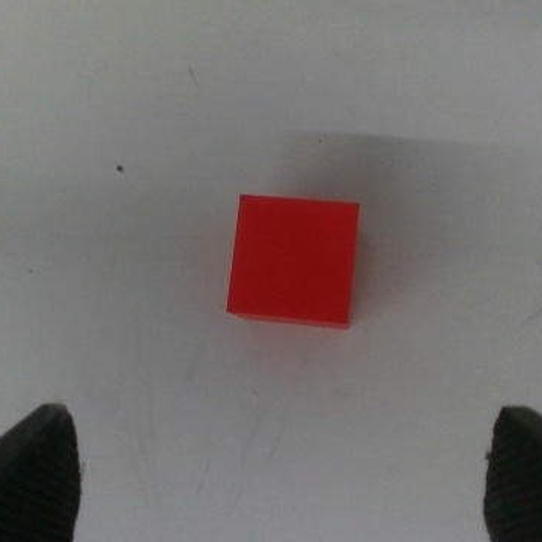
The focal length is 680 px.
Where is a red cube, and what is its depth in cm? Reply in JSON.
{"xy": [295, 243], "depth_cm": 28.0}
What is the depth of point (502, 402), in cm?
30.9
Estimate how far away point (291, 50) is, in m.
0.343
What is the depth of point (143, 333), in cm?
33.2
